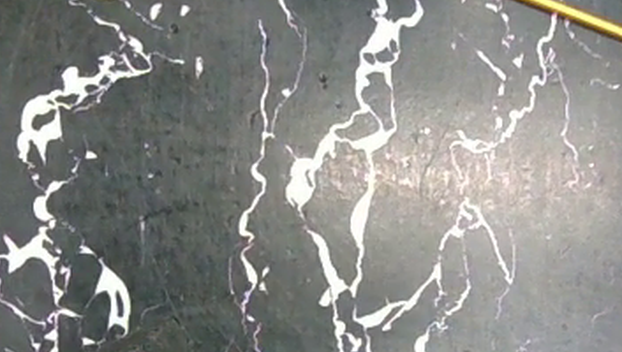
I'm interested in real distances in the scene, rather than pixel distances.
Q: need distance point (469,71) to point (467,345)
No need to be exact. Write numbers in words.
A: twelve centimetres
Q: Quick one: depth of point (48,41)? No need to be exact. Write numbers in words.
A: thirty-three centimetres
Q: Estimate the distance between the camera and point (32,73). No need to be exact. Write numbers in words.
A: thirty-three centimetres
Q: Distance of point (469,71) from the lens? No need to be exact. Write numbers in words.
A: thirty-three centimetres
